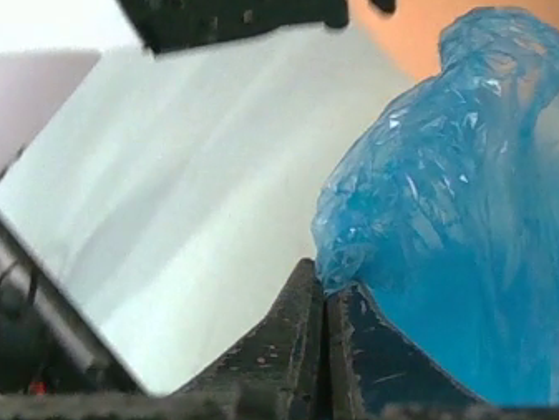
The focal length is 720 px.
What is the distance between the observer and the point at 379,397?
0.257 feet

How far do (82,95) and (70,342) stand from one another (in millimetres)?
296

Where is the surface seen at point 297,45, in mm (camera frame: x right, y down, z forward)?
(18, -154, 667)

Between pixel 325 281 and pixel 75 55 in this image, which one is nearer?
pixel 325 281

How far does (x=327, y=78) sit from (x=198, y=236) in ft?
0.589

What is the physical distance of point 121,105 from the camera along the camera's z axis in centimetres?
76.8

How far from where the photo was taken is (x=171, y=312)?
2.014 ft

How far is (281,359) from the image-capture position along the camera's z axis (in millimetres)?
92

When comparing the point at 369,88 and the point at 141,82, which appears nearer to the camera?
the point at 369,88

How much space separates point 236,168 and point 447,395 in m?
0.569

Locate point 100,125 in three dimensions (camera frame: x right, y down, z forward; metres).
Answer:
(-0.190, -0.091, 0.774)

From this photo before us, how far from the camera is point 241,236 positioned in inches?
23.92

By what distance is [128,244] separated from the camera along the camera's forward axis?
67.4cm

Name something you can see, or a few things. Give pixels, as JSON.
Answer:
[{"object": "blue film", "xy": [531, 233]}]

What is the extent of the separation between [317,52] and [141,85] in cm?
21.3

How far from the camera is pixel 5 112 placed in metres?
0.860

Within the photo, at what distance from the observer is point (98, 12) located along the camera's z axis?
239 millimetres
